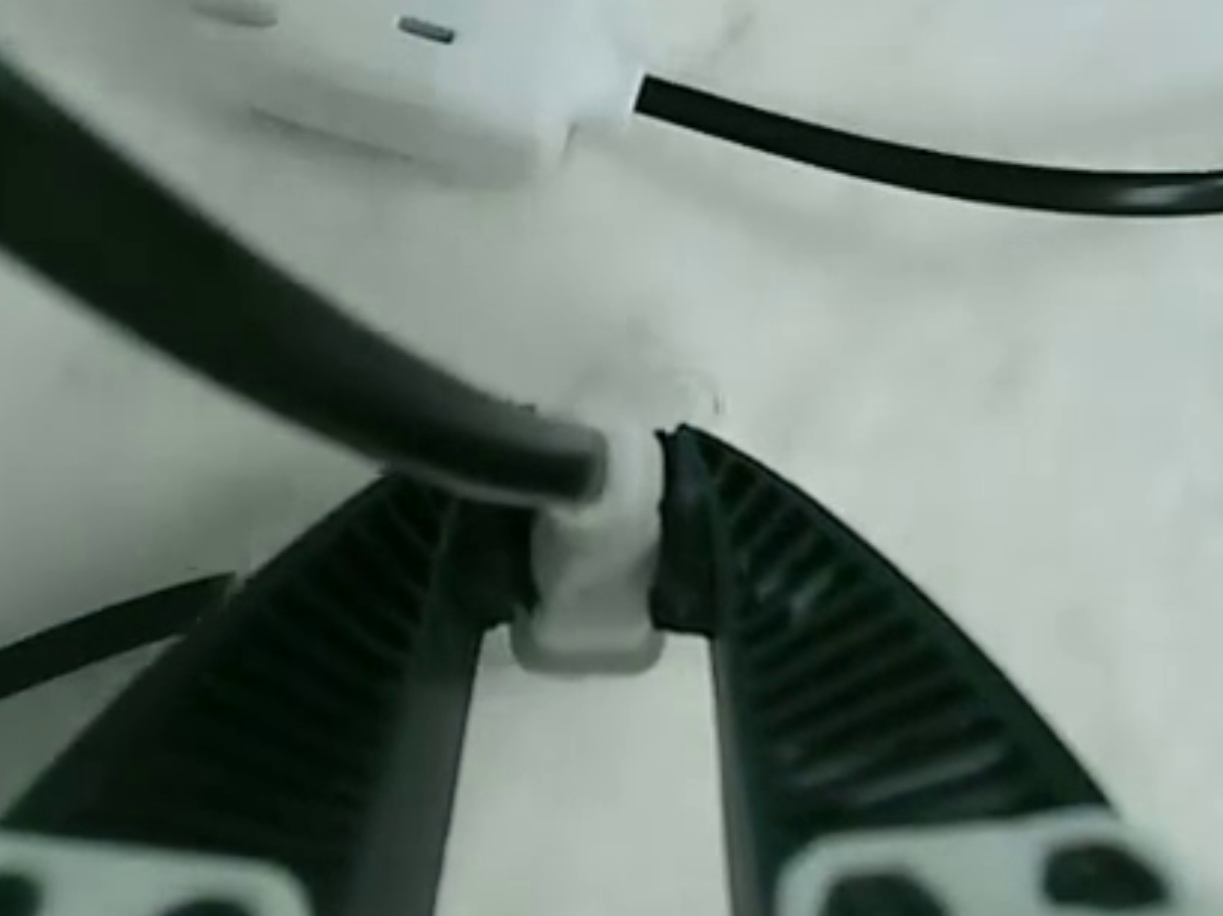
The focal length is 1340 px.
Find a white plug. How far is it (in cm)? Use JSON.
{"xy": [583, 598], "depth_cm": 12.4}
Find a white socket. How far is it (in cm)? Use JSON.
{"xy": [436, 31], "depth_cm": 15.6}
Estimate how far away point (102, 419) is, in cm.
15.6
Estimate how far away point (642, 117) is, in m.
0.175
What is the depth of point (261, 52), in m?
0.156
